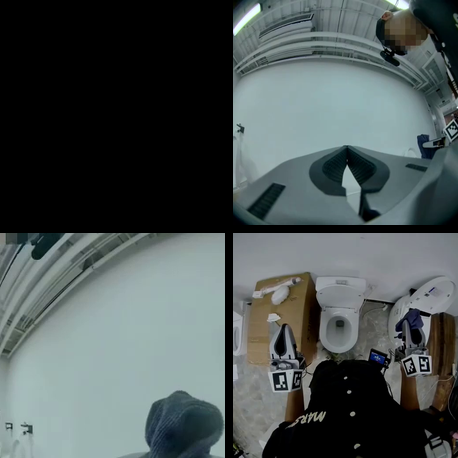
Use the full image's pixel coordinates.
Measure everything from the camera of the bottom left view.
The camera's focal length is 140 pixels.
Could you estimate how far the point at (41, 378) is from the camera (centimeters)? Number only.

158.9

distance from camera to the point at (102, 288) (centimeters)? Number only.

134.2

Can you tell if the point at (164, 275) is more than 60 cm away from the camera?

Yes

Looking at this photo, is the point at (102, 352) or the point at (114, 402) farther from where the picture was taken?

point at (102, 352)

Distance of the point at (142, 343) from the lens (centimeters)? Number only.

77.5

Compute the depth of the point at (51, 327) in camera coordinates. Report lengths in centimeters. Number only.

186.0

